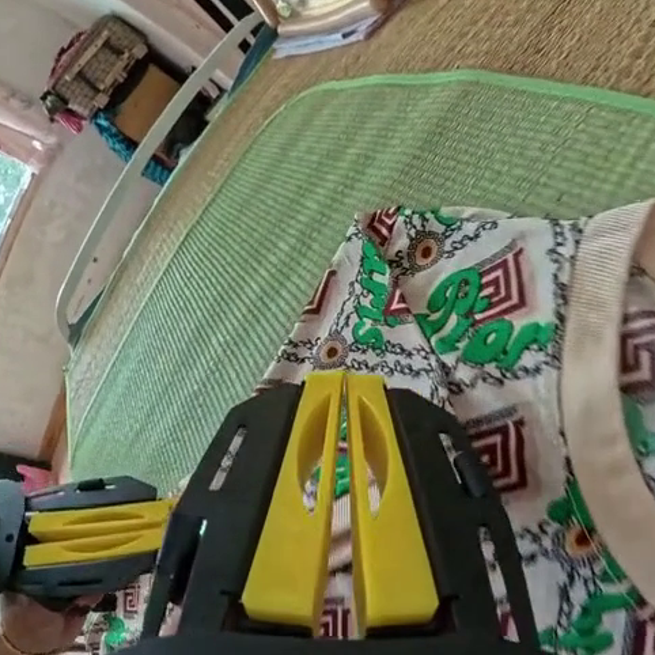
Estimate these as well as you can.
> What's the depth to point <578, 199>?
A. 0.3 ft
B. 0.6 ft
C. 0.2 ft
B.
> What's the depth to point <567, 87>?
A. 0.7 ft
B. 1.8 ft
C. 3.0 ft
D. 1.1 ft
A.
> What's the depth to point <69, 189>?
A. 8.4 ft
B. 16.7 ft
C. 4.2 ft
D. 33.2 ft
A.
